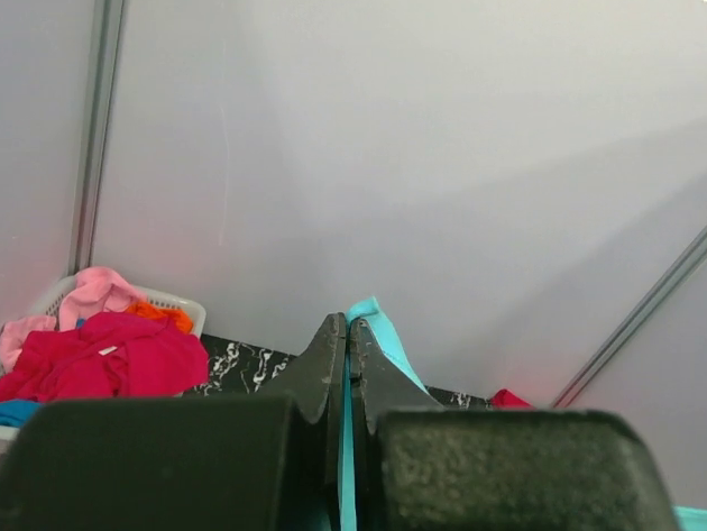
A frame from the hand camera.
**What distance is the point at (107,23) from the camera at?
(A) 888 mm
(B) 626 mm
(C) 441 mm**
(B) 626 mm

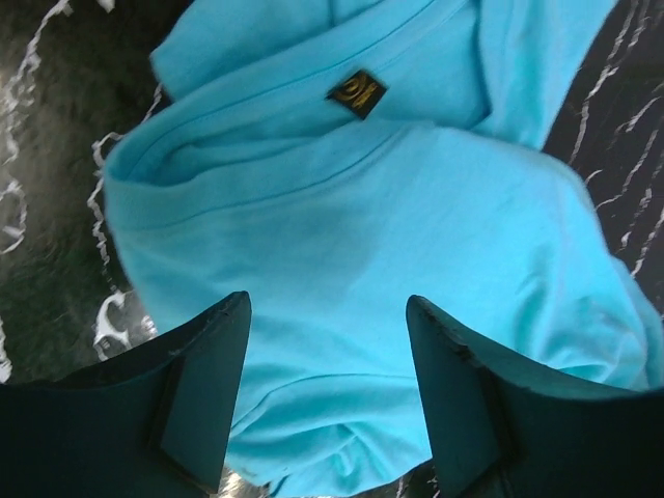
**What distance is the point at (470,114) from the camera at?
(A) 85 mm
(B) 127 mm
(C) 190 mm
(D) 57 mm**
(C) 190 mm

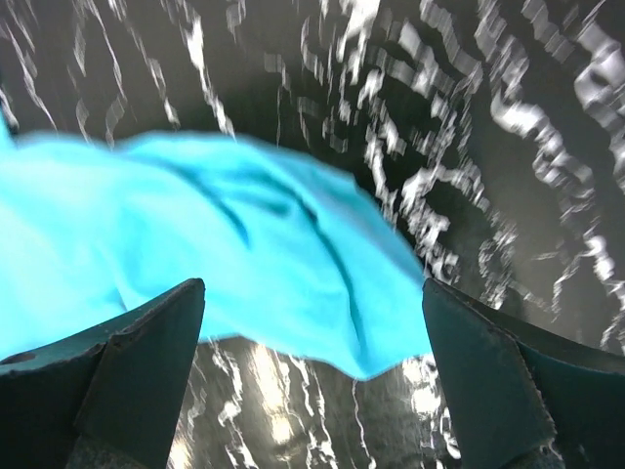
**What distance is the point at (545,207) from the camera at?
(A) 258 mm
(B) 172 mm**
(A) 258 mm

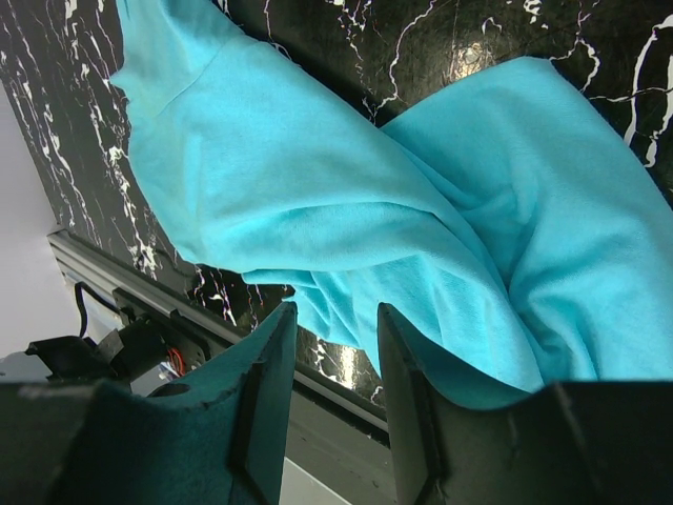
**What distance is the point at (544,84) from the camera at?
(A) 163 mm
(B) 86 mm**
(A) 163 mm

